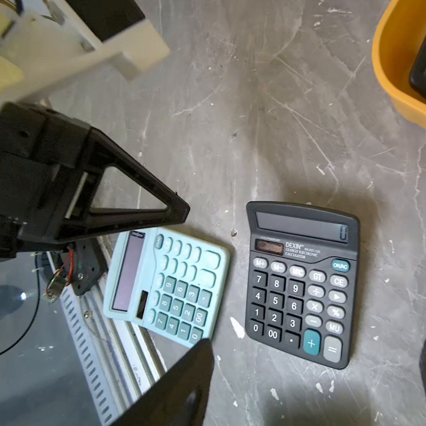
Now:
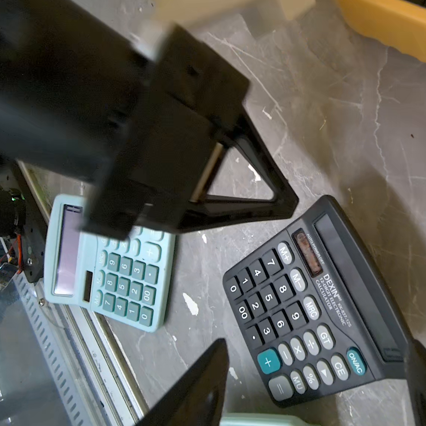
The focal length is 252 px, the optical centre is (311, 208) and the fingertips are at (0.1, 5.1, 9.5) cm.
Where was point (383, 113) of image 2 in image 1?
[422, 182]
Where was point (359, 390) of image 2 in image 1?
[392, 416]
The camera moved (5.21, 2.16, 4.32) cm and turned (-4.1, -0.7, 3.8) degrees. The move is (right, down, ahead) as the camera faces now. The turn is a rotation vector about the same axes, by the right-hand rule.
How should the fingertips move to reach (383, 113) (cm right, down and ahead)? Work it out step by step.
In image 1: (422, 182)
Lens distortion: small, but non-square pixels can throw off triangulation
Depth by eye ≈ 20.0 cm
Right of the camera ≈ 5.7 cm
Down from the camera ≈ -7.1 cm
Offset = (right, down, depth) - fingertips = (5.7, -7.1, 20.0) - (0.1, 5.1, 9.5) = (5.6, -12.2, 10.5) cm
Between the fingers? no
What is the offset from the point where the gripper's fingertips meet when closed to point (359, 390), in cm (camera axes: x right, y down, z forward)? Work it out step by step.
In image 1: (392, 416)
Lens distortion: small
Without the rotation = (392, 416) rotated by (4.1, 0.7, -3.8) degrees = (403, 383)
Parallax in x = 403 - 359 = 44 px
Pixels from centre = 403 - 311 = 92 px
Depth = (focal length × move right - pixels from centre × move ahead) / parallax = (252 × 5.21 - 92 × 4.32) / 44 = (1312.92 - 397.44) / 44 = 915.48 / 44 = 20.8 cm
Right of the camera ≈ 3.9 cm
Down from the camera ≈ 14.0 cm
Offset = (right, down, depth) - fingertips = (3.9, 14.0, 20.8) - (0.1, 5.1, 9.5) = (3.8, 8.9, 11.3) cm
Between the fingers? no
